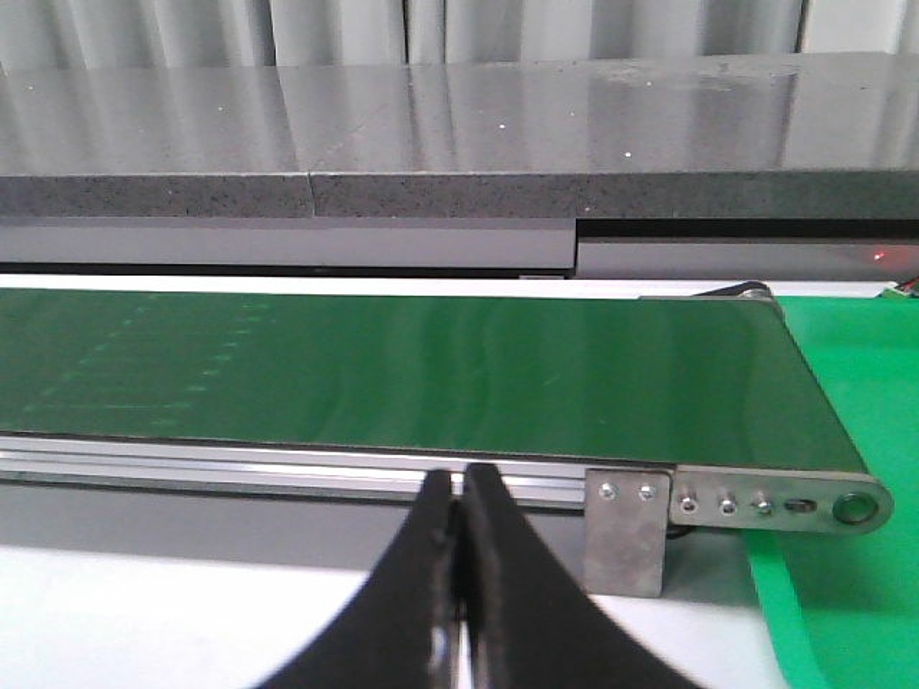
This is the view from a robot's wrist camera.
- Swiping the metal bracket at 626,501 toward the gripper: right or left, from the camera's view? Format: JSON
- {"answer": "left"}
- After spinning the image a full circle, would the metal bracket at 626,501 lie right or left of centre? Format: JSON
- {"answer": "right"}
